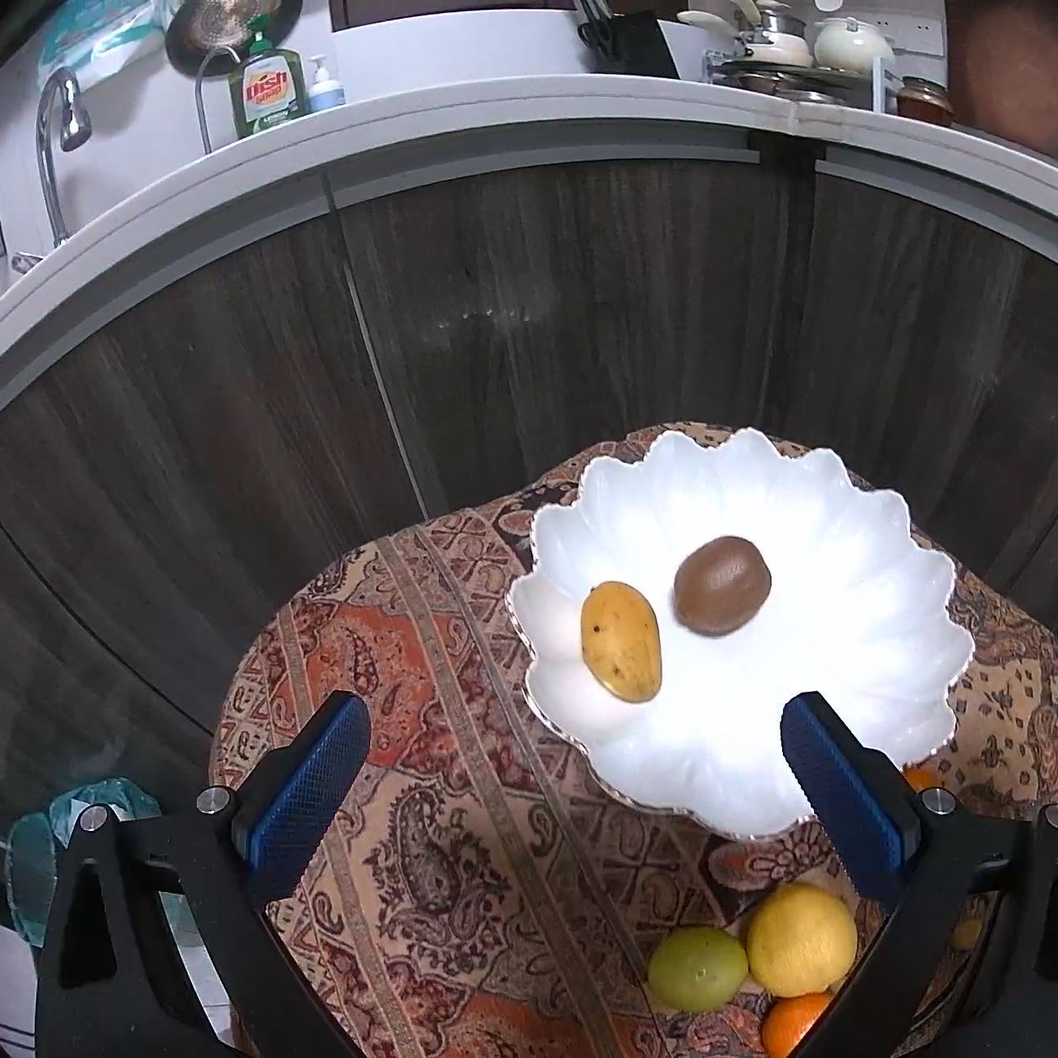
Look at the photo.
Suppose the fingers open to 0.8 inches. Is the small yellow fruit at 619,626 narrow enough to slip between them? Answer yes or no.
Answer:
No.
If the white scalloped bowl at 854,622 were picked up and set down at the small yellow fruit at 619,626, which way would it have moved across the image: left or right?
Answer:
Left.
